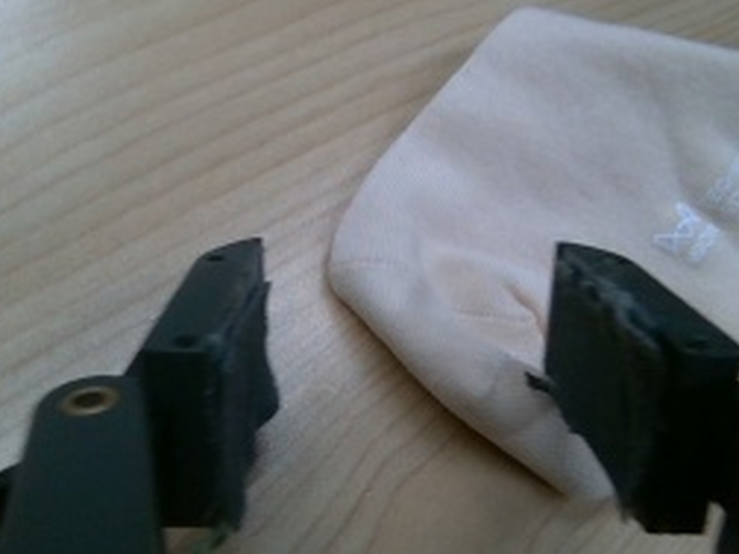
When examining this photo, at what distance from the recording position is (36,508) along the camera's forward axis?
5.1cm

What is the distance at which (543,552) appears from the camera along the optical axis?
108 millimetres

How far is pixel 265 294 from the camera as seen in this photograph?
0.090 metres

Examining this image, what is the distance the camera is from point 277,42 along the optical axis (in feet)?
0.509

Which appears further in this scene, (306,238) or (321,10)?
(321,10)

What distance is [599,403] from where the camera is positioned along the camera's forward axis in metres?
0.083

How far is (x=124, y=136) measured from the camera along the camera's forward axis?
12.8cm

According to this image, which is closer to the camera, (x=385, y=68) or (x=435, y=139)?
(x=435, y=139)

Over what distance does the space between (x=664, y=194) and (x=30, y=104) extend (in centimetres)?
13.6

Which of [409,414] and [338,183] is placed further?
[338,183]

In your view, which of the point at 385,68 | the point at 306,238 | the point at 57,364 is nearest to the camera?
the point at 57,364

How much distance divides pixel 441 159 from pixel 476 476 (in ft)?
0.211

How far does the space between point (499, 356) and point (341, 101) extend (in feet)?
0.253

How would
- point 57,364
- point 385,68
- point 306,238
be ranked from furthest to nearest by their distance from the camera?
point 385,68
point 306,238
point 57,364

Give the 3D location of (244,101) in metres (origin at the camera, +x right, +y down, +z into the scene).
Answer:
(-0.028, -0.040, 0.143)

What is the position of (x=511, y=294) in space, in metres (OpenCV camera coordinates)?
(0.026, 0.003, 0.116)

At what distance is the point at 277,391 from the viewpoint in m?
0.108

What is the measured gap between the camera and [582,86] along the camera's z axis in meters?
0.149

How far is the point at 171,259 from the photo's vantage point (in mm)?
117

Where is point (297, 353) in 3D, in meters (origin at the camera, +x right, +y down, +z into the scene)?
(-0.013, 0.014, 0.115)

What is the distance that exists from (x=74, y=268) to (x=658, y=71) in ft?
0.445

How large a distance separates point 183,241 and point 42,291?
0.026 metres

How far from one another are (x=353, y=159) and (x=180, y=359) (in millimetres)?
85
